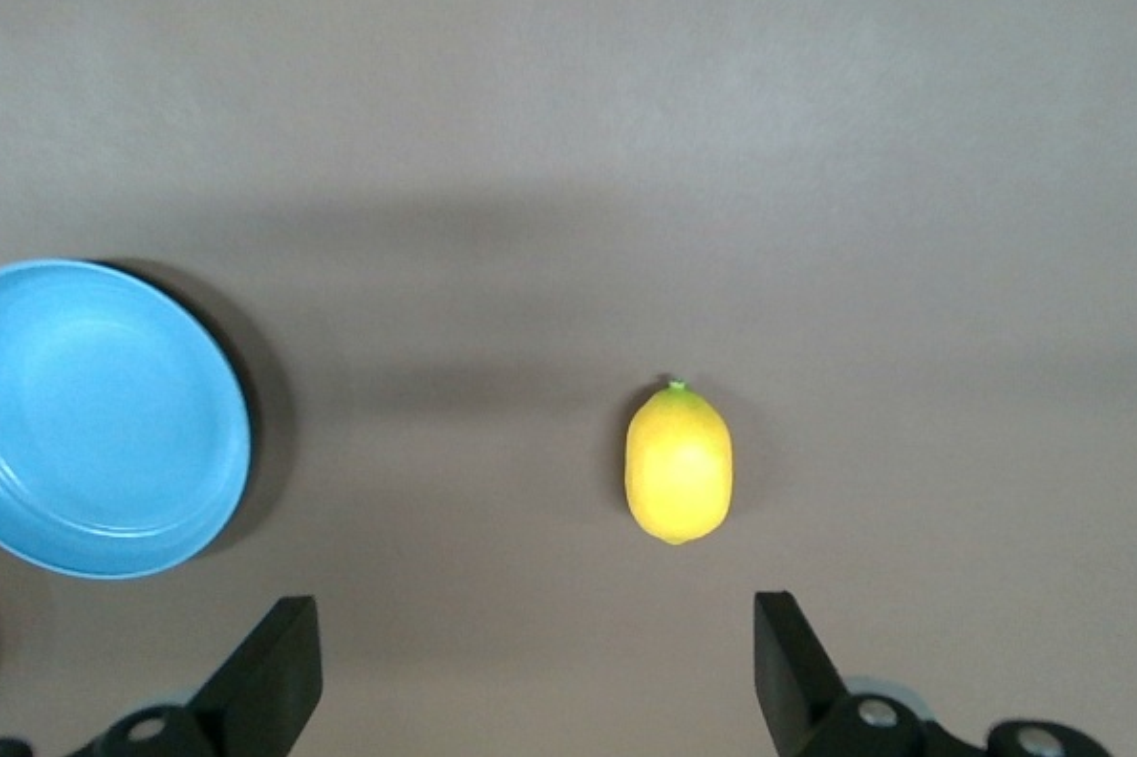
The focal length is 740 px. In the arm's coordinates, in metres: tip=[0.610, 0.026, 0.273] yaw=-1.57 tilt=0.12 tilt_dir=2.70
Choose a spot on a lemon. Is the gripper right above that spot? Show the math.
Lemon: pixel (677, 463)
Where the gripper would land: (587, 332)
Error right in the image ≈ 0.049 m
Error up in the image ≈ -0.056 m
Image right, in the arm's axes = (cos(yaw), sin(yaw)) = (cos(-1.57), sin(-1.57)) = (0.001, -1.000)
Image up, in the arm's axes = (-sin(yaw), cos(yaw)) = (1.000, 0.001)
Move = error right × image right + error up × image up = 0.049 × (0.001, -1.000) + (-0.056) × (1.000, 0.001) = (-0.056, -0.049) m
Target = tip + move = (0.610, 0.026) + (-0.056, -0.049) = (0.554, -0.023) m
Distance to move = √((-0.056)² + (-0.049)²) = 0.074 m
Lined up (within 0.02 m)? 0.074 ≥ 0.02, so no
